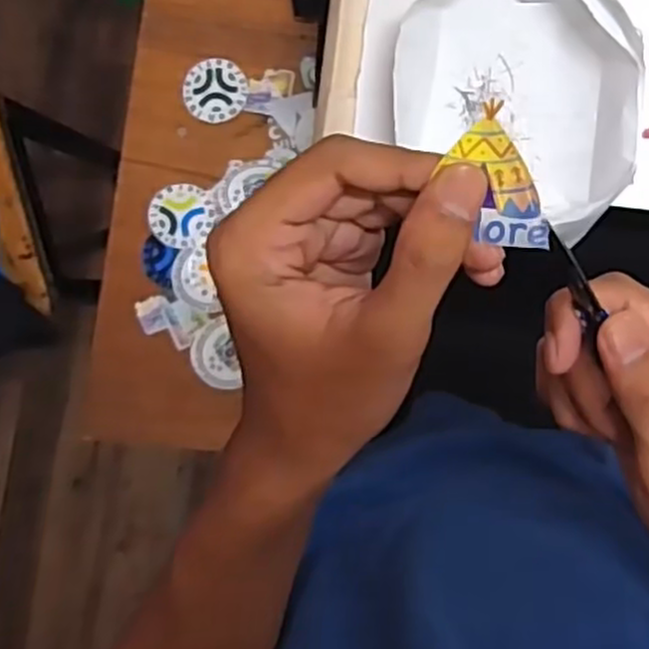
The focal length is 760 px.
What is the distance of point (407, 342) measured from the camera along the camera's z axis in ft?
0.814

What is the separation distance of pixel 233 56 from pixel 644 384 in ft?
1.870

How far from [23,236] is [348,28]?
0.630 metres

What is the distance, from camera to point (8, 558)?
167.0 cm

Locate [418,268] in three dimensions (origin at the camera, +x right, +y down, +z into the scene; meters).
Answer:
(0.030, -0.018, 0.232)

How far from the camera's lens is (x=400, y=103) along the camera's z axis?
526 millimetres

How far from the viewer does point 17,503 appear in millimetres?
1663

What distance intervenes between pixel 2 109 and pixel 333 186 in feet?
3.011

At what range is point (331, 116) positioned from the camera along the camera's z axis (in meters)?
0.545

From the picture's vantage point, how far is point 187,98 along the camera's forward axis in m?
0.719

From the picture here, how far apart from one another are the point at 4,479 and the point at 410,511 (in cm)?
136.5

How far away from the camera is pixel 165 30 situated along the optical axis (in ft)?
2.362

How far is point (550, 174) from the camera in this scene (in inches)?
20.00

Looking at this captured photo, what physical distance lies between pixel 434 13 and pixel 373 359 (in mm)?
355

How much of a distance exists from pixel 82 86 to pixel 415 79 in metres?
1.158

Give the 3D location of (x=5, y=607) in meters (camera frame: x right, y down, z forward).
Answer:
(-0.556, 0.502, 1.679)

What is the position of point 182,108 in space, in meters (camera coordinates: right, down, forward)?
(-0.124, -0.203, 0.726)

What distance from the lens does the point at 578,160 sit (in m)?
0.502
